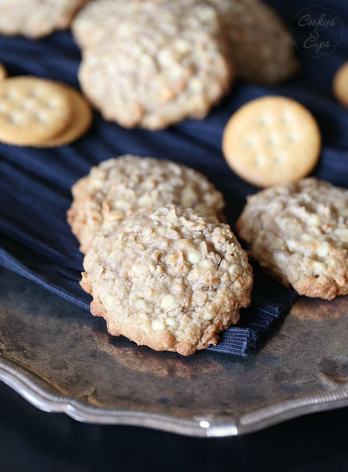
Question: Report the depth value at the oatmeal cookie seen at 167,278. [centimeters] No need to be exact. Digits only.
Answer: 32

Question: The round butter cracker seen at 271,141 width in centimeters? No need to be exact. Digits only.
Answer: 5

Question: Judging by the image, how wide do you think the oatmeal cookie seen at 167,278 is in centimeters? No need to be exact. Digits only.
Answer: 7

Question: Could you estimate how far the round butter cracker seen at 271,141 is from the camera in centimeters? No need to be exact. Digits only.
Answer: 40

